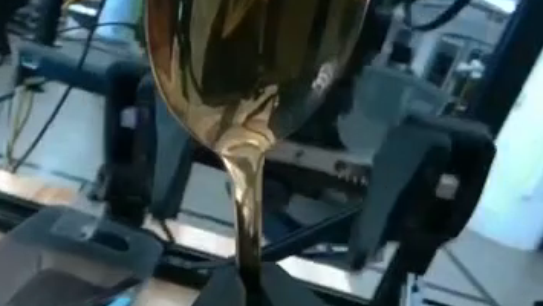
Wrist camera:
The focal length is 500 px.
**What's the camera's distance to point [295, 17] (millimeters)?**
102 mm

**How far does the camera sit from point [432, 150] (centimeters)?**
22.5 cm

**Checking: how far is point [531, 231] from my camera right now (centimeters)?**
425.6 cm

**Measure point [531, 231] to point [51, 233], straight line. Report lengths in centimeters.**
440.2 cm

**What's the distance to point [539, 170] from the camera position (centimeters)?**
413.9 cm

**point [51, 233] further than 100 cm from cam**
no

